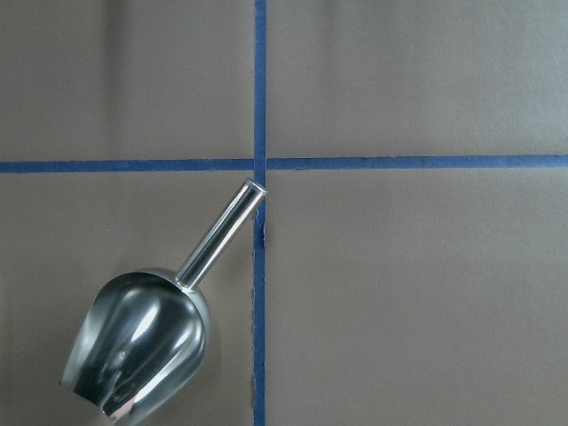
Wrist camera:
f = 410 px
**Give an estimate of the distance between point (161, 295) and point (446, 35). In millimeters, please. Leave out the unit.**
316

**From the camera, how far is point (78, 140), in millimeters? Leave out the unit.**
362

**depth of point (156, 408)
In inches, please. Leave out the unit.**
13.0

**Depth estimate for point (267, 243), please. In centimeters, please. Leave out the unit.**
35.1

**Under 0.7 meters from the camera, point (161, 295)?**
Yep.

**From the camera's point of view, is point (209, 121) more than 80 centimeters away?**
Nope.

